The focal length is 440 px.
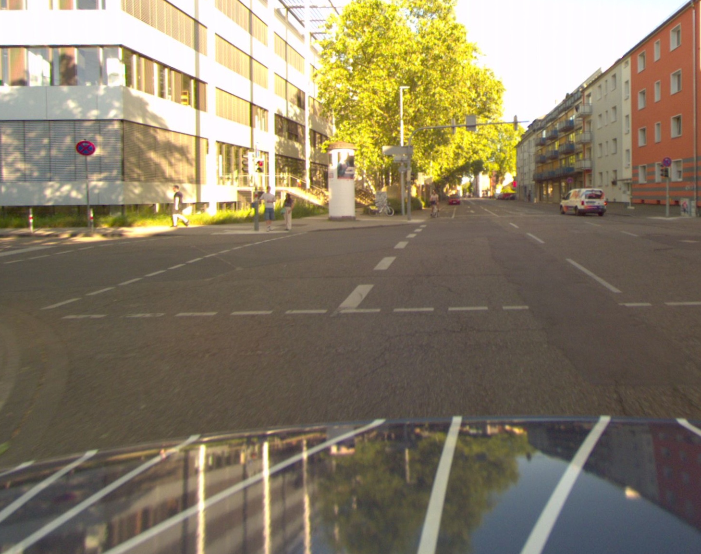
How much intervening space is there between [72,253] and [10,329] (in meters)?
7.43

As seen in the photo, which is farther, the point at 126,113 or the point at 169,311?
the point at 126,113

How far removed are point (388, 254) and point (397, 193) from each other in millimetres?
26198

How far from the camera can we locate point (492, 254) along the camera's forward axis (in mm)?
10381

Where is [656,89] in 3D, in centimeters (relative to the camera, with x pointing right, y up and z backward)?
(2042, 1232, -2400)

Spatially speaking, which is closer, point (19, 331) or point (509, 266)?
point (19, 331)

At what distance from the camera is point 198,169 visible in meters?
30.8

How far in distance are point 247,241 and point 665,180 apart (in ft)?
82.6

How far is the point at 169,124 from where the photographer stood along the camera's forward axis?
27402 mm

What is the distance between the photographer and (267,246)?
546 inches

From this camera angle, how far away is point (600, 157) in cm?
3595

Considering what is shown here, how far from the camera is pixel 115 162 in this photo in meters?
24.8

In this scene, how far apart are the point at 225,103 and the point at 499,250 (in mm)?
27971

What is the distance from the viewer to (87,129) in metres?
24.8

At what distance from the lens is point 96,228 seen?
866 inches

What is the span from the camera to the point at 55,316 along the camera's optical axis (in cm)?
741

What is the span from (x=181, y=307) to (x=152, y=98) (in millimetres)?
22641

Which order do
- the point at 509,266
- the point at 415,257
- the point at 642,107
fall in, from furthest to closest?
the point at 642,107 > the point at 415,257 > the point at 509,266

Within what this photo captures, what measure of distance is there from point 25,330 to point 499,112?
29982 millimetres

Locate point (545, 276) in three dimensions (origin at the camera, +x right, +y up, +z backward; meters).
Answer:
(3.62, -0.06, -7.65)

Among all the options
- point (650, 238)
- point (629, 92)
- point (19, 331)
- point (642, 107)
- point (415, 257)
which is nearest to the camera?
point (19, 331)

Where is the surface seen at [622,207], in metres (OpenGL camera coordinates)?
(22.54, 5.37, -31.89)

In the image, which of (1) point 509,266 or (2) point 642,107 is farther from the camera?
(2) point 642,107
